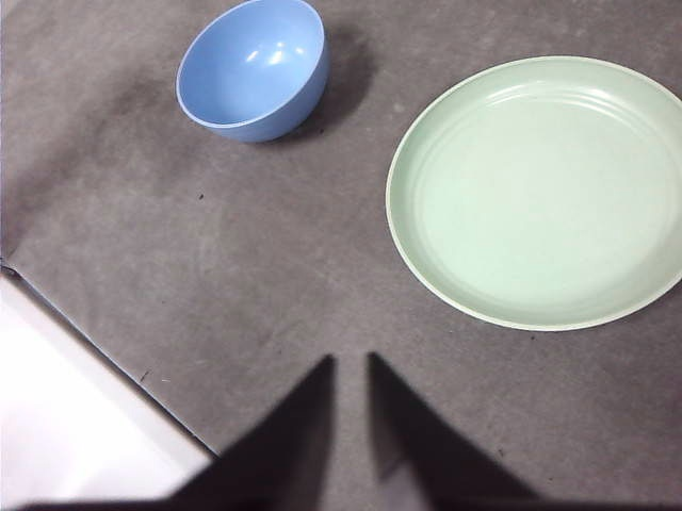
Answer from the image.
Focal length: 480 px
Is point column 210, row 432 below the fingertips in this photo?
yes
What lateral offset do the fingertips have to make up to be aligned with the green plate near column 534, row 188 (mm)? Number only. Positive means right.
127
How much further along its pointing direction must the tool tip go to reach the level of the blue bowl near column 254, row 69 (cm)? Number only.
38.0
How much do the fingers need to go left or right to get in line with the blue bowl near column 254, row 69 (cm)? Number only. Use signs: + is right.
-9.0
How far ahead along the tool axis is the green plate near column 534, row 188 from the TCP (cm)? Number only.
22.2
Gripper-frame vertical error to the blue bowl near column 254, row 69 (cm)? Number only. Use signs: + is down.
-7.0
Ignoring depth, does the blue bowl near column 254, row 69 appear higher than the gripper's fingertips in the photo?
yes
